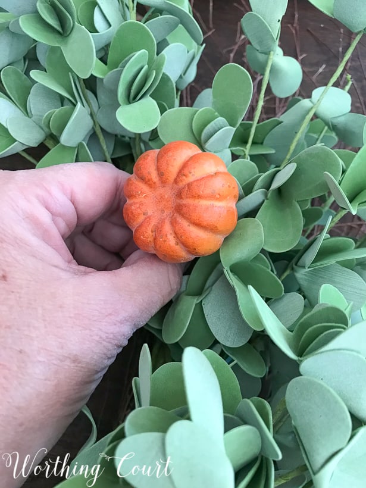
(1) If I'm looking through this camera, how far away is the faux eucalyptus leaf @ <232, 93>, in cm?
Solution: 31.2 cm
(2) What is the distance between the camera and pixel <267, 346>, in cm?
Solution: 34.1 cm
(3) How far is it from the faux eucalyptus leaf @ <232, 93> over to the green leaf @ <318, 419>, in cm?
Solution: 16.2 cm
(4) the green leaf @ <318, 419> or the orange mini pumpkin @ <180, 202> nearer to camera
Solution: the green leaf
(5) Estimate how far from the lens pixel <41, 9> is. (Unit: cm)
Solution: 30.4 cm
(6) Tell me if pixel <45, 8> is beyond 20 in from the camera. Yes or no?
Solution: no
